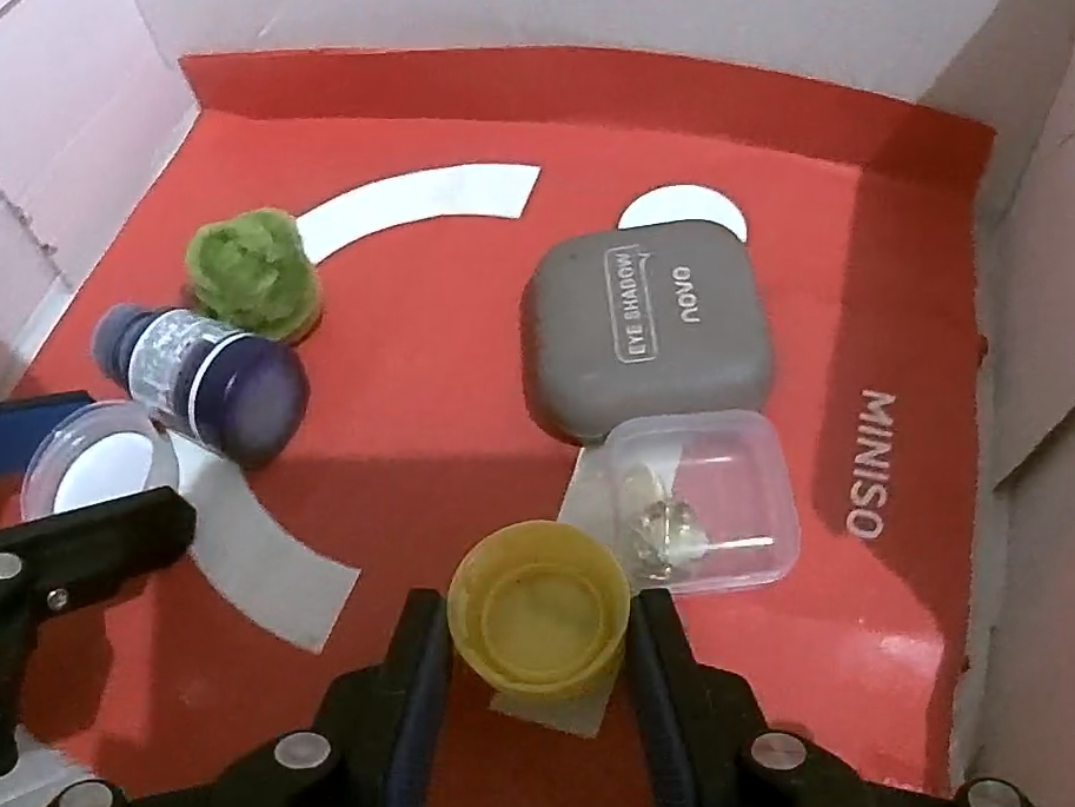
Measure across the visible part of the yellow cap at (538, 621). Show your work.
True size ~ 2.9 cm
Endpoints: (538, 521), (538, 698)
Size in the image = 698 - 521 = 177 px
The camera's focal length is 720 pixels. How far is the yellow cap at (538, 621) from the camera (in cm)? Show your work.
Depth = focal length * true size / size in the image = 720 * 2.9 / 177 = 11.8 cm
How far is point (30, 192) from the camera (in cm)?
17.2
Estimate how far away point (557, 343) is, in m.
0.142
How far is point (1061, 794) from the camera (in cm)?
7.4
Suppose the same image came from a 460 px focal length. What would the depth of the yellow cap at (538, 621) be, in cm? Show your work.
Depth = focal length * true size / size in the image = 460 * 2.9 / 177 = 7.5 cm
